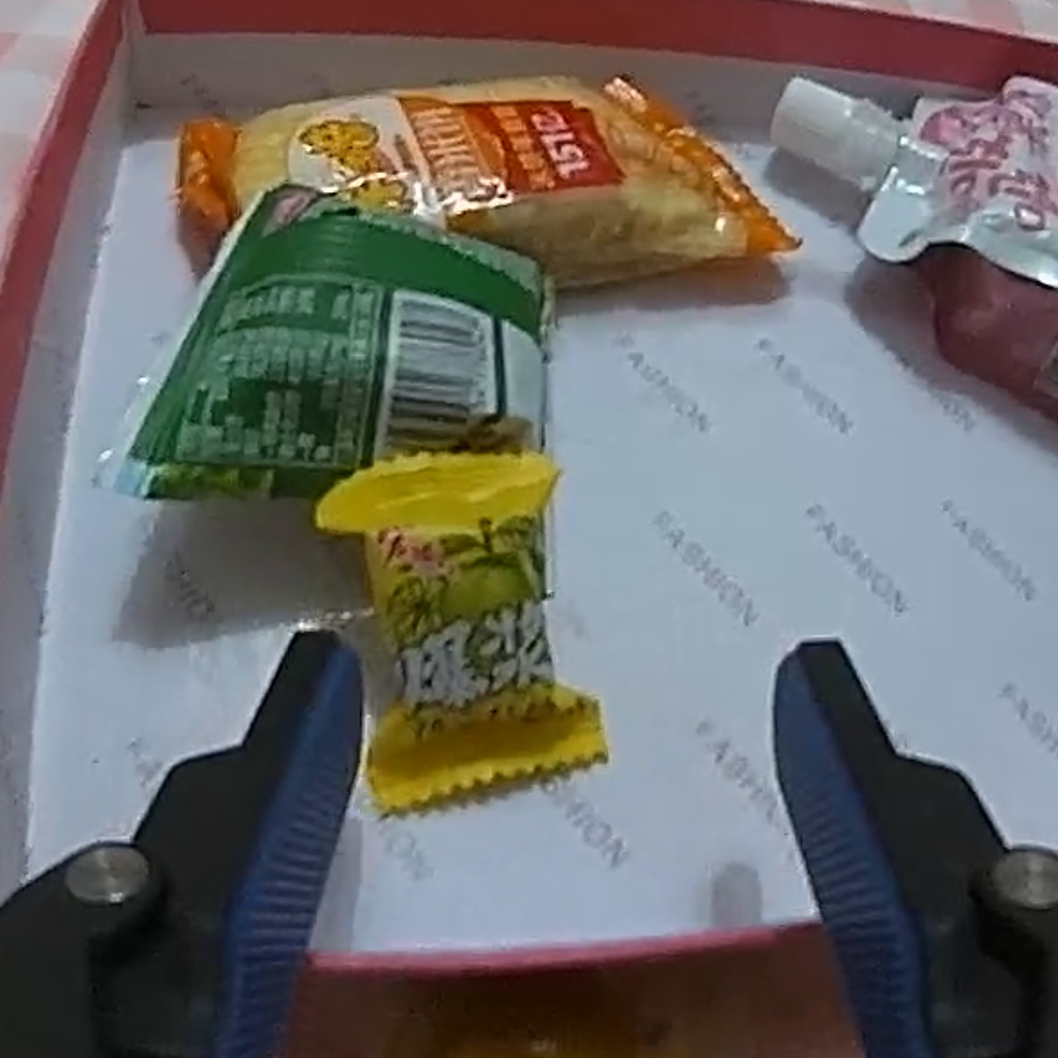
The vector from the shallow red-rimmed box @ (780, 470) to the green snack packet @ (349, 340) has a length of 7.7 cm.
When the green snack packet @ (349, 340) and the shallow red-rimmed box are compared by distance to the camera, the closer is the green snack packet.
Measured across, the green snack packet @ (349, 340) comes to 4.9 cm.
